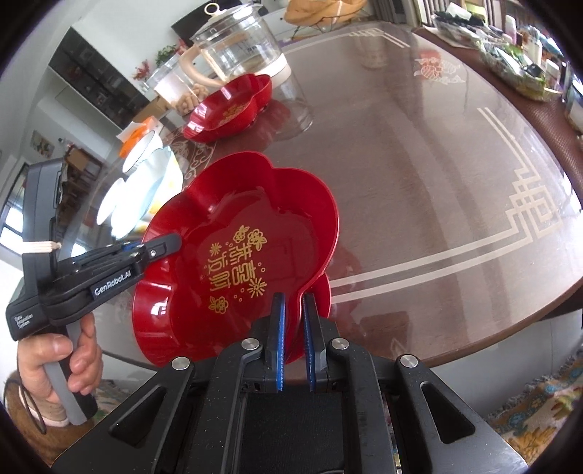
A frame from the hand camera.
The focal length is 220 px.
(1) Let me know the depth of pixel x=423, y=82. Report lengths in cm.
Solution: 22 cm.
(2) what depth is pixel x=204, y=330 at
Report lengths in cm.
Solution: 15 cm.
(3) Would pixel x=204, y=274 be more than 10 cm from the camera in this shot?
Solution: Yep.
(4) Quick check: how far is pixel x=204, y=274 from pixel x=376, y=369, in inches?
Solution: 6 in.
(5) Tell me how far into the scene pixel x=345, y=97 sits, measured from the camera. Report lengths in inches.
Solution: 10 in.
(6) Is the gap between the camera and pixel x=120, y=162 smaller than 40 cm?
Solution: Nope.
